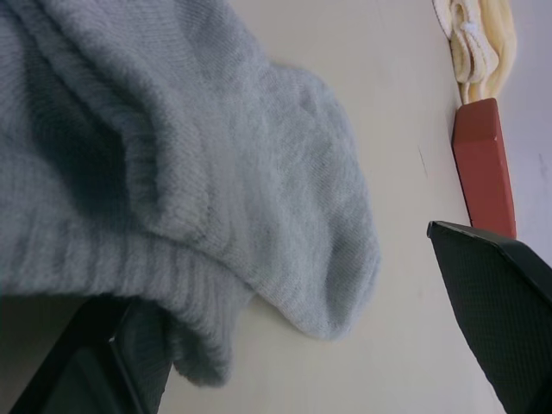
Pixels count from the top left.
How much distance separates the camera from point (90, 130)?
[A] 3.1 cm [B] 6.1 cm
[B]
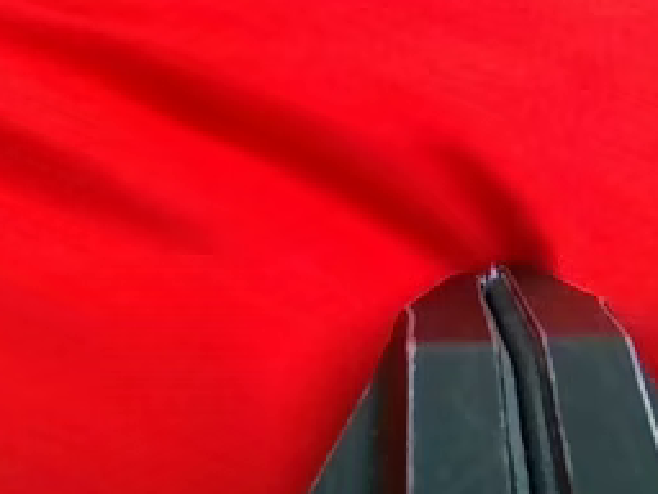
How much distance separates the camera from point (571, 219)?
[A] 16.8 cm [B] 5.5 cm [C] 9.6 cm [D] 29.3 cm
[C]
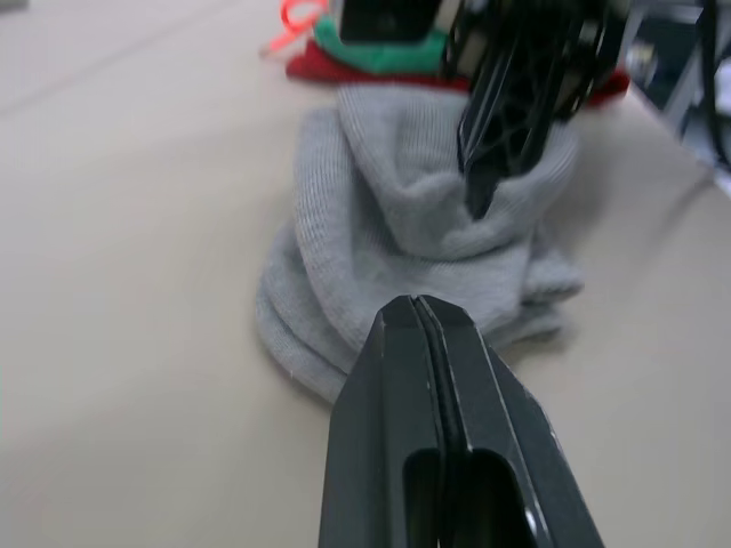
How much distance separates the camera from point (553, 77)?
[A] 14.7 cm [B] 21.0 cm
[A]
